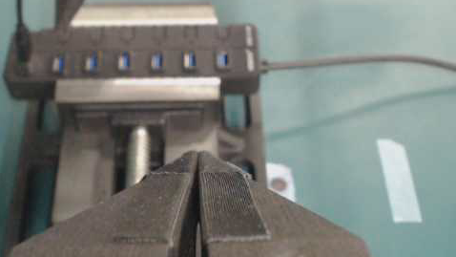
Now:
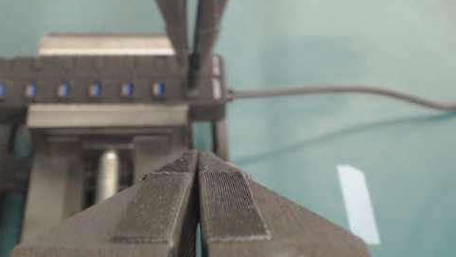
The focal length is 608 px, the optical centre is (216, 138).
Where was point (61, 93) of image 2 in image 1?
[88, 66]
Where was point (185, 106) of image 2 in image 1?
[217, 79]
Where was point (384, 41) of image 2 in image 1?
[427, 6]
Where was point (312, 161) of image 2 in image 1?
[350, 135]
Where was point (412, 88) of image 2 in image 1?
out of view
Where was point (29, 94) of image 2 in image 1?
[55, 68]
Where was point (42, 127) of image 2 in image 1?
[70, 103]
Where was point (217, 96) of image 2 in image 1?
[251, 68]
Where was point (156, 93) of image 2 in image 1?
[187, 65]
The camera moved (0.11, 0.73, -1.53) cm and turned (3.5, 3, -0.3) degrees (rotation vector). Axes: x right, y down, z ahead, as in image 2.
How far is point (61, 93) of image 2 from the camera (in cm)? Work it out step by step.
Match in image 1: (88, 66)
Lens distortion: small
Without the rotation = (88, 66) rotated by (-3.5, -3, 0.3) degrees = (55, 102)
Disparity in y = 102 − 93 = 9 px, too small to triangulate
Depth ≈ 39.3 cm
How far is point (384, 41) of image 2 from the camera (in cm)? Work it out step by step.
Match in image 1: (427, 6)
Lens distortion: small
Without the rotation = (427, 6) rotated by (-3.5, -3, 0.3) degrees = (390, 47)
Disparity in x = 390 − 384 = 6 px, too small to triangulate
Depth ≈ 51.5 cm
